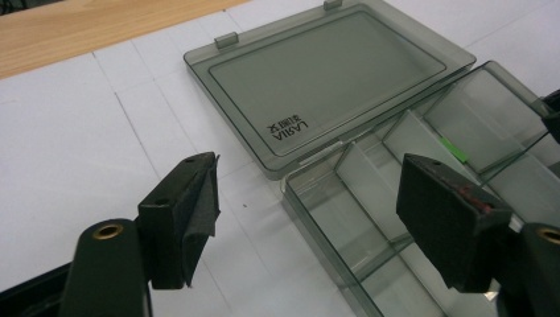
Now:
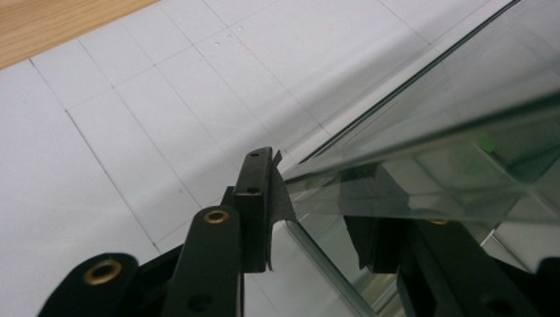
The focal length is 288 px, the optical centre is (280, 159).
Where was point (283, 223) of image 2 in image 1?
[279, 199]
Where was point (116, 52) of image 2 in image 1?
[159, 53]
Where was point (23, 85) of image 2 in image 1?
[85, 71]
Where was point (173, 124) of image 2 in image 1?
[198, 112]
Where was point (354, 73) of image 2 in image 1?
[353, 87]
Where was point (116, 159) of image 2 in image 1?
[150, 134]
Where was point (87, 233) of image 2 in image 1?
[120, 187]
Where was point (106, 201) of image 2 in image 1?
[138, 165]
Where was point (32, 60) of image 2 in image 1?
[94, 53]
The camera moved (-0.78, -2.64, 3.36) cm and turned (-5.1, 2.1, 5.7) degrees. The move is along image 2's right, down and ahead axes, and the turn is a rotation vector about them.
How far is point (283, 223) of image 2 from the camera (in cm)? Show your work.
In image 1: (279, 199)
Lens distortion: small
With the camera's turn undone = (279, 199) rotated by (5.1, -2.1, -5.7) degrees = (271, 174)
Shift in y = 174 − 223 = -49 px
Pixels from centre = 174 − 159 = 15 px
Depth = (focal length × move down − pixels from centre × move ahead) / shift = (288 × (-2.64) − 15 × 3.36) / (-49) = (-760.32 − 50.4) / (-49) = -810.72 / (-49) = 16.5 cm
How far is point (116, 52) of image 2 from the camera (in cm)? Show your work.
In image 1: (159, 53)
Lens distortion: small
With the camera's turn undone = (159, 53) rotated by (5.1, -2.1, -5.7) degrees = (130, 35)
Shift in y = 35 − 52 = -17 px
Pixels from centre = 35 − 159 = -124 px
Depth = (focal length × move down − pixels from centre × move ahead) / shift = (288 × (-2.64) − (-124) × 3.36) / (-17) = (-760.32 − (-416.64)) / (-17) = -343.68 / (-17) = 20.2 cm
